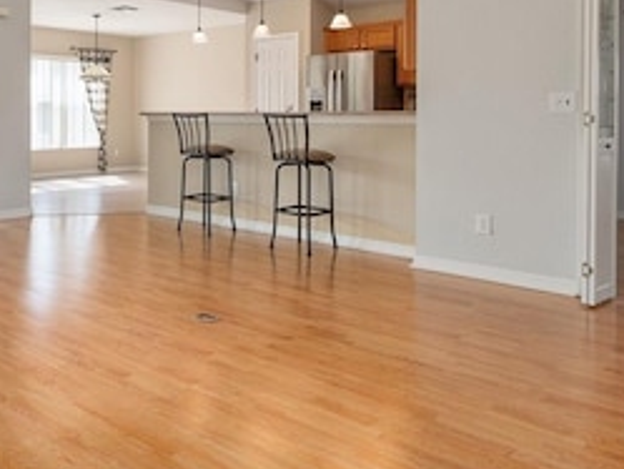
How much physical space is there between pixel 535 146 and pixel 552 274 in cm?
79

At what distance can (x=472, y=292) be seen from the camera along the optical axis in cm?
461

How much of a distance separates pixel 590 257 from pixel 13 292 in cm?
340

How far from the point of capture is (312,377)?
302 cm

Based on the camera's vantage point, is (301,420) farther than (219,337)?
No

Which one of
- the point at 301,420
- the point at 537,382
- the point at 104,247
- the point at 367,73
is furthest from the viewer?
the point at 367,73

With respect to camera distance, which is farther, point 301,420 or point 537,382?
point 537,382

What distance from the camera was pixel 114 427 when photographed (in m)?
2.40

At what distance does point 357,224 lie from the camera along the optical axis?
582cm

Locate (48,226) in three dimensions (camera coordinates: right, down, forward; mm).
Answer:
(-2506, -43, 6071)

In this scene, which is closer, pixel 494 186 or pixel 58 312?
pixel 58 312

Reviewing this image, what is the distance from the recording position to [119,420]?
246 cm

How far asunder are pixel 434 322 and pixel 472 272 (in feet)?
3.66

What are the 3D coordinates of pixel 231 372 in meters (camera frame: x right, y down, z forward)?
(-0.37, 0.58, 2.99)

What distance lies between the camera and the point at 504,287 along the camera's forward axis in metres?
4.79

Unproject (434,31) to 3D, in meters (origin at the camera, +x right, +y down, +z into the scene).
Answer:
(0.81, -1.43, 4.83)

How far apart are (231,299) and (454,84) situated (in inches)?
84.6

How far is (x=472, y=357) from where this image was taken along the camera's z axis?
3.45 meters

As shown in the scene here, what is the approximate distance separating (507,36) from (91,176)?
7898 mm

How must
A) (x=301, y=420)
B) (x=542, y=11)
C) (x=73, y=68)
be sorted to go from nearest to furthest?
1. (x=301, y=420)
2. (x=542, y=11)
3. (x=73, y=68)

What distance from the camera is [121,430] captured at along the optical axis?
2.39 metres

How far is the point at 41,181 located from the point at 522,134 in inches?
297

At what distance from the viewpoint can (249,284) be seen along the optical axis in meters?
4.45
